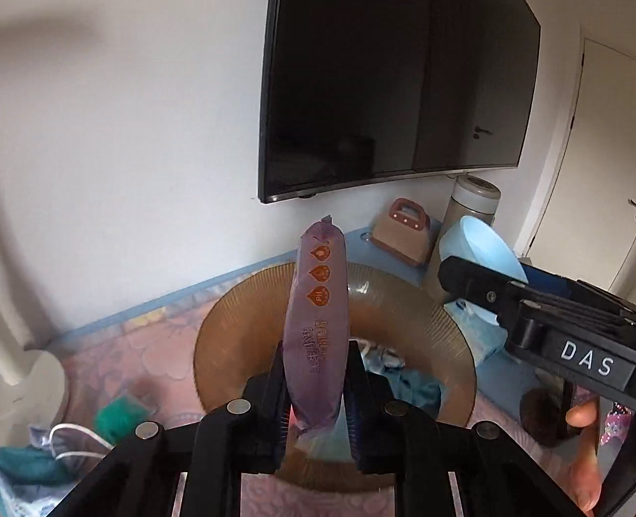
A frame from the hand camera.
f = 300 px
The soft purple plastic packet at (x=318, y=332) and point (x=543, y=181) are 236.0 cm apart.
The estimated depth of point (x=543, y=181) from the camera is 169.3 cm.
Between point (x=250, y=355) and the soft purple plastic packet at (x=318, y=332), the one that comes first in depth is the soft purple plastic packet at (x=318, y=332).
